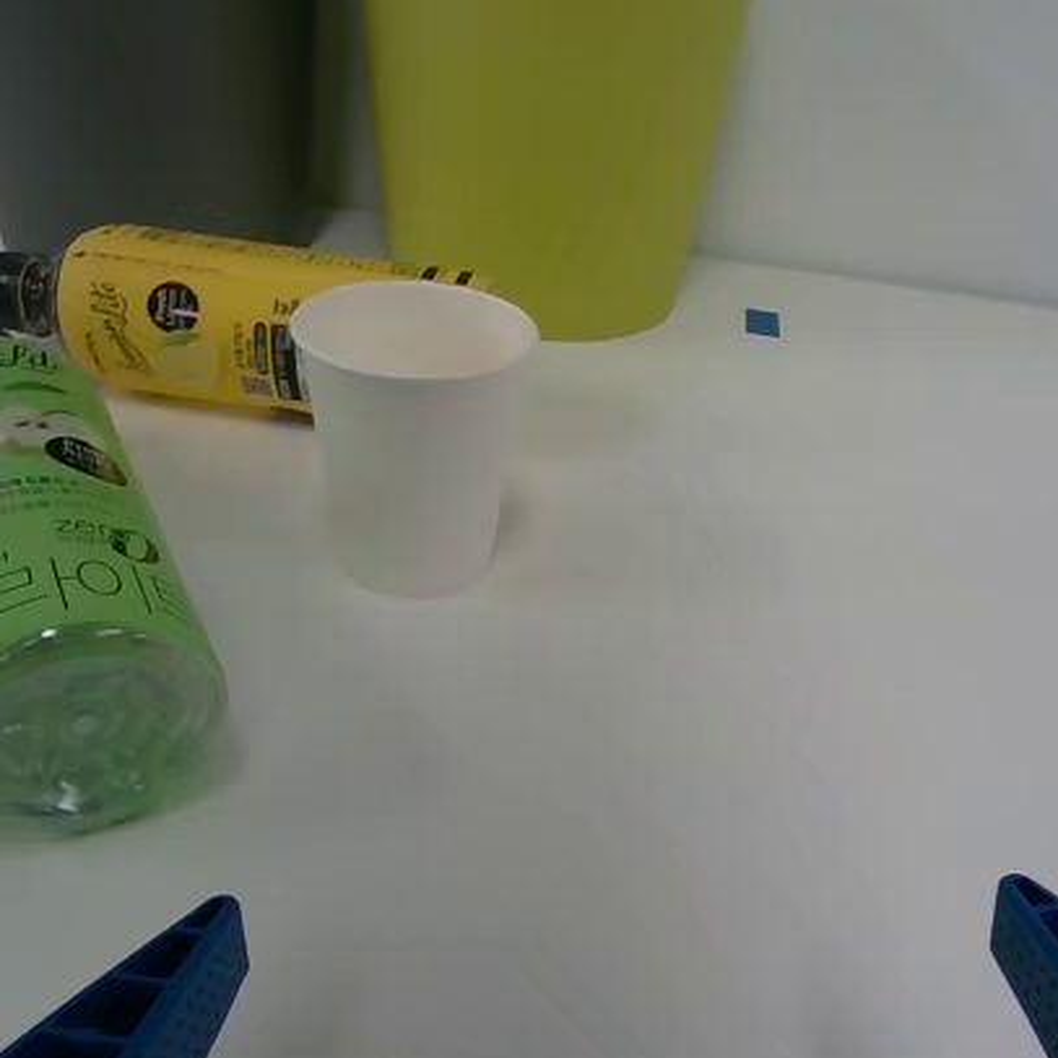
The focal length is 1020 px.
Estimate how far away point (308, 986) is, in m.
0.220
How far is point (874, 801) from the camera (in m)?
0.285
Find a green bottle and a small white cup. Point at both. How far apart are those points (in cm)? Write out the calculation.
Green bottle: at (105, 679), depth ≈ 21.9 cm
Small white cup: at (414, 414), depth ≈ 28.2 cm
Difference across the image ≈ 8.8 cm
Depth difference = 28.2 - 21.9 = 6.3 cm
Straight-line distance = √(difference across the image² + depth difference²) = √(8.8² + 6.3²) = 10.8 cm
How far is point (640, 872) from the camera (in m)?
0.256
